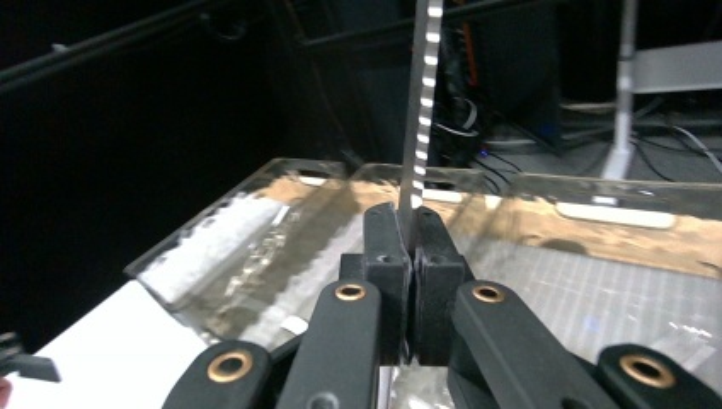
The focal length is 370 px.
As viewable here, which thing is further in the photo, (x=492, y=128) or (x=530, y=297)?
(x=492, y=128)

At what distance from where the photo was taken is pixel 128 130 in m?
1.025

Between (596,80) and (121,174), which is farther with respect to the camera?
(596,80)

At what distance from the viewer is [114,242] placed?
1.020 m

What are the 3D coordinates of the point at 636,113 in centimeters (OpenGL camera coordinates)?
(113.4, 37.6, -151.3)

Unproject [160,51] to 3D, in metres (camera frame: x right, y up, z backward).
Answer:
(-0.584, 0.446, -1.075)

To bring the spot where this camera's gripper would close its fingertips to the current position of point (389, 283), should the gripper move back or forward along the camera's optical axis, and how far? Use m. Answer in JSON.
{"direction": "back", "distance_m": 0.037}

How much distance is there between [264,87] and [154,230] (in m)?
0.611

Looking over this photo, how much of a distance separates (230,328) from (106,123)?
88.4 centimetres

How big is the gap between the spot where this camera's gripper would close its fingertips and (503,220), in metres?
0.256

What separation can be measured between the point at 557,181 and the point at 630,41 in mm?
1276

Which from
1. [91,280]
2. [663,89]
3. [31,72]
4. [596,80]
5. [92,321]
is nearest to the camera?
[92,321]

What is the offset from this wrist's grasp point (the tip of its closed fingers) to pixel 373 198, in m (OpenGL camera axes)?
(0.008, 0.014, -0.369)

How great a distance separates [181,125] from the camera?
113.2cm

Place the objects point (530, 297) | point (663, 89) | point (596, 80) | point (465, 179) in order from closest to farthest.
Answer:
point (530, 297), point (465, 179), point (663, 89), point (596, 80)

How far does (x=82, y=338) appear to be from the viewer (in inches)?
19.62

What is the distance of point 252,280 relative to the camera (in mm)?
383

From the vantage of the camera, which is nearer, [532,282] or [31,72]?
[532,282]

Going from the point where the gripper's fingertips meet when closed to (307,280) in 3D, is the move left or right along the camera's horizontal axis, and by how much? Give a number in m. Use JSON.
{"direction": "left", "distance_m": 0.068}

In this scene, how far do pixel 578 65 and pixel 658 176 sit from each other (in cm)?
65.1

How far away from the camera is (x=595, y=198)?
0.316 meters

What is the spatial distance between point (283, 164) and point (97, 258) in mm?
748

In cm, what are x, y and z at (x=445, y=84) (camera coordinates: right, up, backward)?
(38.3, 54.3, -167.1)

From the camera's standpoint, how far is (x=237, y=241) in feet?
1.808

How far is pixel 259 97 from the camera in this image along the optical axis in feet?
4.332

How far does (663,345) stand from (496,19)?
1471 millimetres

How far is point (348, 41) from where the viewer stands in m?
1.266
